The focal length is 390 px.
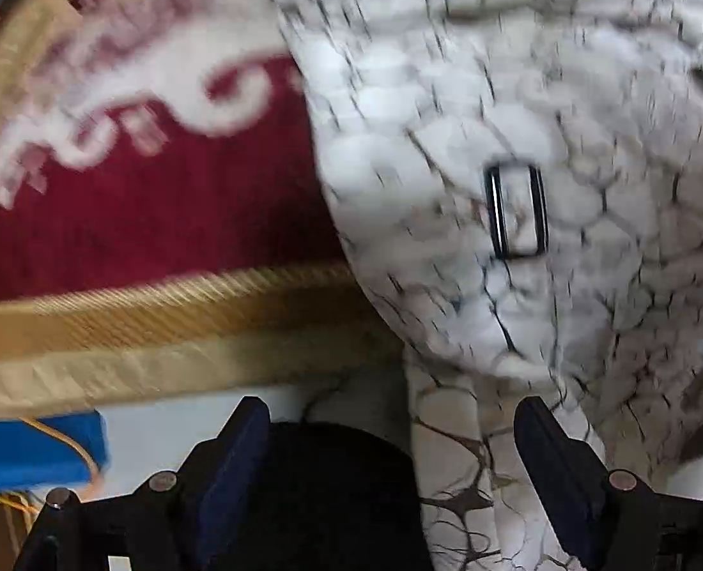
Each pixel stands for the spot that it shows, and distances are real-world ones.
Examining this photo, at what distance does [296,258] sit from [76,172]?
163 millimetres

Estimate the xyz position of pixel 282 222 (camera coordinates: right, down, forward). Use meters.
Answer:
(-0.031, -0.028, 0.174)

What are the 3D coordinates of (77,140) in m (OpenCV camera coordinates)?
(-0.184, -0.096, 0.202)

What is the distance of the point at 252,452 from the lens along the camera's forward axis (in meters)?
0.097

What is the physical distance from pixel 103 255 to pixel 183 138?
3.04 inches

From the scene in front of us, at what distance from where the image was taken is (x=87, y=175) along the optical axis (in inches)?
7.64

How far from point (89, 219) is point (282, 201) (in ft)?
0.403

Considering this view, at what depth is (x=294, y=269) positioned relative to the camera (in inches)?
7.20

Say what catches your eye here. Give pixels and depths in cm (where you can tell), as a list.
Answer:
- white crackle-patterned garment (551, 128)
- red floral sofa cover (135, 217): 18.4 cm

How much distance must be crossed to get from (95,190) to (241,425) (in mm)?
180

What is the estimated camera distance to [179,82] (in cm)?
19.3

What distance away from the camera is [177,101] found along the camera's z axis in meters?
0.190

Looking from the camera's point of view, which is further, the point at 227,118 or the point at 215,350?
the point at 215,350

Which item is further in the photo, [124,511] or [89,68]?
[89,68]

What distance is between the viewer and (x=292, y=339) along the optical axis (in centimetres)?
22.3

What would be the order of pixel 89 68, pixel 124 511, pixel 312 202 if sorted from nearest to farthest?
pixel 124 511
pixel 312 202
pixel 89 68

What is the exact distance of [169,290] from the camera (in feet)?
0.619

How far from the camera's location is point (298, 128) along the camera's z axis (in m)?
0.173
